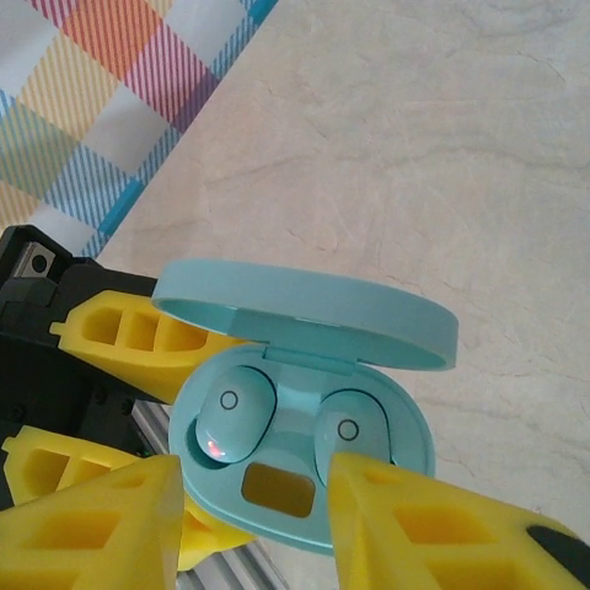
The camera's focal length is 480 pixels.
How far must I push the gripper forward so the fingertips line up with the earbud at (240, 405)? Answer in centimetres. Around 1.6 centimetres to go.
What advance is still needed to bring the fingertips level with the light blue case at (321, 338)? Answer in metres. About 0.027 metres along the axis.
